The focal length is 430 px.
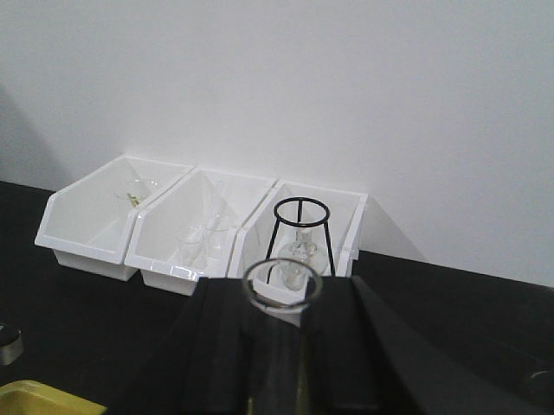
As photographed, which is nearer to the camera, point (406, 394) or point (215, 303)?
point (406, 394)

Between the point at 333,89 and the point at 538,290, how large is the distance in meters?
0.45

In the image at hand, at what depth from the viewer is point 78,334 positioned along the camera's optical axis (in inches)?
22.48

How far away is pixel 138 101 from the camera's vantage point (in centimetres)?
76.8

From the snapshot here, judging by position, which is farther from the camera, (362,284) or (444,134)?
(444,134)

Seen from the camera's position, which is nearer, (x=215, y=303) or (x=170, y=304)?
(x=215, y=303)

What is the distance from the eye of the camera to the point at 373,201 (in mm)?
712

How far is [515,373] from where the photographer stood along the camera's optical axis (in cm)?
52.9

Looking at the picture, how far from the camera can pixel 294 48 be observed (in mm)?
641

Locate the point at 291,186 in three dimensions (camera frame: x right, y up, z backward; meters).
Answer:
(0.030, 0.016, -0.737)

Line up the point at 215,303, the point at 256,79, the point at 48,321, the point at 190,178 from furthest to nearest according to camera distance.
1. the point at 190,178
2. the point at 256,79
3. the point at 48,321
4. the point at 215,303

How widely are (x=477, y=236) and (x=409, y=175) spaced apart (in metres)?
0.15

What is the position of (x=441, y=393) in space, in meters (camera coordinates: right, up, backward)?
(0.026, -0.031, -0.066)

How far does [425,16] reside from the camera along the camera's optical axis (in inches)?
22.43

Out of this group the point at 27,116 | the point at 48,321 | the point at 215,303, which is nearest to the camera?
the point at 215,303

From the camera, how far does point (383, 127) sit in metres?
0.65

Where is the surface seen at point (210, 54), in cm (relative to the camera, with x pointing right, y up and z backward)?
(-10.2, 22.7, -68.7)

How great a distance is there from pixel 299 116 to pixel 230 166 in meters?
0.17

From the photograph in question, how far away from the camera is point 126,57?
73.6cm

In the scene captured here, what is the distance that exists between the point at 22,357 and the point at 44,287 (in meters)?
0.14

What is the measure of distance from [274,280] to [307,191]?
629mm

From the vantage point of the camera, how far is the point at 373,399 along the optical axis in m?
0.08

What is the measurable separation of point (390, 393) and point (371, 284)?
628 mm
